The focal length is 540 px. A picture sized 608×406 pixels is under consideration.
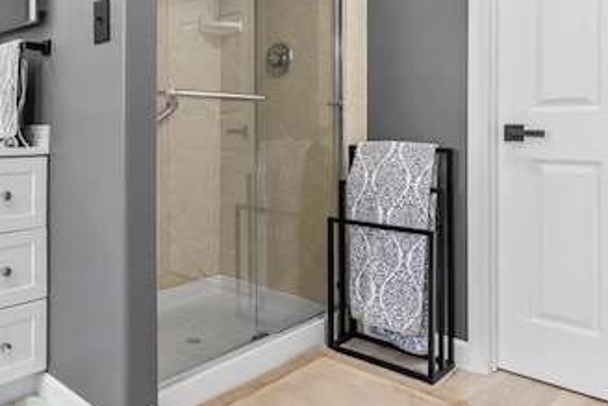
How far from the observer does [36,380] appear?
1.82 meters

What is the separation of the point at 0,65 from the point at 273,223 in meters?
1.31

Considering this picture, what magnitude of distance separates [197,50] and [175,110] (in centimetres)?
29

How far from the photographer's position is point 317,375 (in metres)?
2.19

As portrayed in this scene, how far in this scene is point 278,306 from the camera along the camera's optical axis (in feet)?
7.97

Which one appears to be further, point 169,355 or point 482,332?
point 482,332

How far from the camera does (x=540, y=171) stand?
2.20 m

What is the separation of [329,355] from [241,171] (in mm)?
830

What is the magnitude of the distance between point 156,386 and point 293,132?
4.09 ft

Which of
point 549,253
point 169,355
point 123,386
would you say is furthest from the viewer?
point 549,253

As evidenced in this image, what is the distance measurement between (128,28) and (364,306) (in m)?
1.49

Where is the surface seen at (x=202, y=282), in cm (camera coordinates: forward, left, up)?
(220, 42, -32)

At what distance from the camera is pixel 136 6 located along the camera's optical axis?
4.64 feet

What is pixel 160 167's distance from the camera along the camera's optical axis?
5.99 feet

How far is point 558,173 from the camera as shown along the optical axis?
85.3 inches

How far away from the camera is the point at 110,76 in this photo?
147 centimetres

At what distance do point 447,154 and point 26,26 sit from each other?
1.69m

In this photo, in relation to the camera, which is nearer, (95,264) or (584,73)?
(95,264)

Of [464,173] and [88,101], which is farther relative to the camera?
[464,173]

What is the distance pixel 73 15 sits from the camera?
62.2 inches

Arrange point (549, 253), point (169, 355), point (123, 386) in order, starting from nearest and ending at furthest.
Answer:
point (123, 386)
point (169, 355)
point (549, 253)

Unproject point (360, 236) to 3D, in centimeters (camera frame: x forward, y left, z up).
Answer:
(236, -22, -13)

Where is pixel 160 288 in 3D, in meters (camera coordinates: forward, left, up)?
(1.79, 0.48, -0.28)
